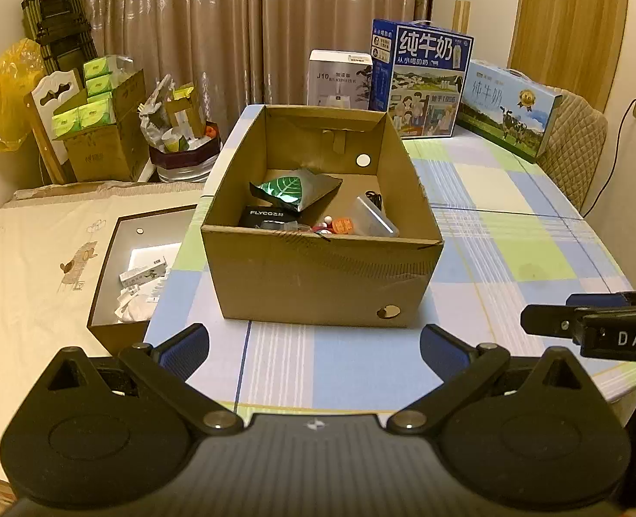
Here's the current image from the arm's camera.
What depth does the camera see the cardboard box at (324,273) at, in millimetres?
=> 292 mm.
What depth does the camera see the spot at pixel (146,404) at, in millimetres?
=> 59 mm.
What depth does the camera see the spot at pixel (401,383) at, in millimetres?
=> 308 mm.
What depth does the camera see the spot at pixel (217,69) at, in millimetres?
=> 1472 mm.
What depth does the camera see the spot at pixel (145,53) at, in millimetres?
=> 1323 mm.
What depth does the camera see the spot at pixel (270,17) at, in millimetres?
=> 1245 mm.
